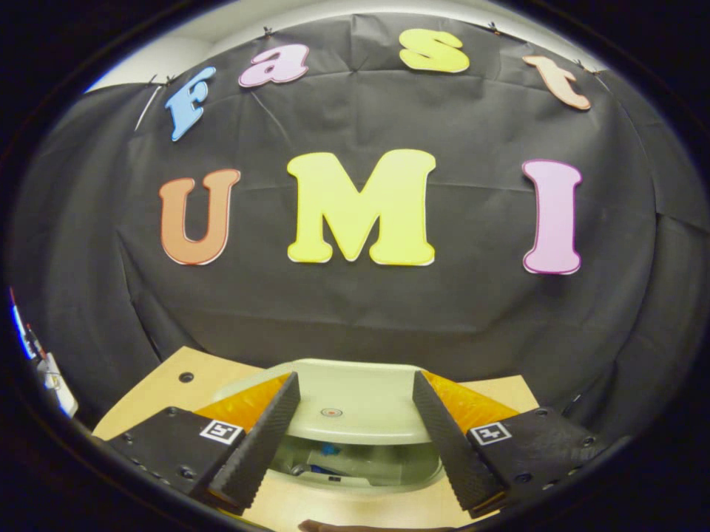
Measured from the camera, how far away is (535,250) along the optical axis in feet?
1.354

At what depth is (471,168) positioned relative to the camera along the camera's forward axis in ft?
1.430

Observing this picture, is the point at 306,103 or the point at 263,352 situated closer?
the point at 306,103

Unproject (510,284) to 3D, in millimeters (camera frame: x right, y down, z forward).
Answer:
(357, 46, 456)

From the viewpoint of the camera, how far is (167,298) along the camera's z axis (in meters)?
0.616

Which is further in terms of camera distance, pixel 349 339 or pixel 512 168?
pixel 349 339

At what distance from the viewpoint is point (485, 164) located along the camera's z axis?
1.385ft

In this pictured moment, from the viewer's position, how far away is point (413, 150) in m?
0.461

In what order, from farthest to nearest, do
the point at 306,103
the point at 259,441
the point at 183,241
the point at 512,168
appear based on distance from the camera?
the point at 183,241, the point at 306,103, the point at 512,168, the point at 259,441

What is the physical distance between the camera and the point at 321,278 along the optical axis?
1.876 feet

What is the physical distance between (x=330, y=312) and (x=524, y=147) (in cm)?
67.3

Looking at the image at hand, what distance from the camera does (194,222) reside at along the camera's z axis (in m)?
0.558

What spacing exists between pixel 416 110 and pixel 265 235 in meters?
0.511

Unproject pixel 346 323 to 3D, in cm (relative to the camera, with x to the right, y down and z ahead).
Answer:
(-2.2, 16.4, 58.1)

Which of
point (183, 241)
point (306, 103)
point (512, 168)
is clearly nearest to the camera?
point (512, 168)

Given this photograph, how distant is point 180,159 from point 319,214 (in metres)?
0.539

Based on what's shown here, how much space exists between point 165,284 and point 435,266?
82.8 centimetres

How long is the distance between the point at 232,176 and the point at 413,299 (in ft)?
1.935

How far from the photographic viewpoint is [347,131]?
1.573 ft

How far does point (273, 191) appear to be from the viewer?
53.8 cm

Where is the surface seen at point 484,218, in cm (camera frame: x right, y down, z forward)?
(28.0, -12.0, 45.1)

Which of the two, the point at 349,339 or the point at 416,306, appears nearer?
the point at 416,306

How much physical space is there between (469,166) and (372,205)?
0.246 metres
